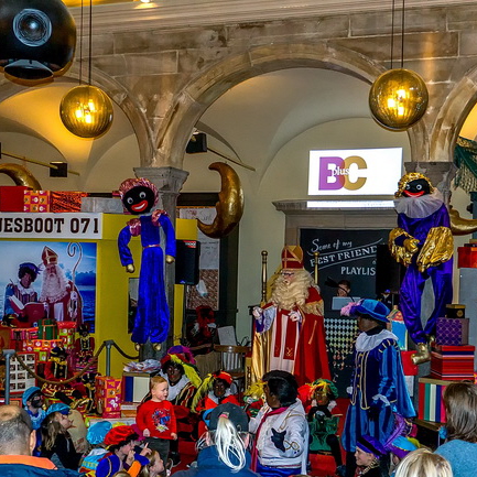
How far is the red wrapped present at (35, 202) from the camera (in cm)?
1044.5
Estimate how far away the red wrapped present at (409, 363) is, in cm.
800.0
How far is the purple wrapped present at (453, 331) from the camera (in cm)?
801.6
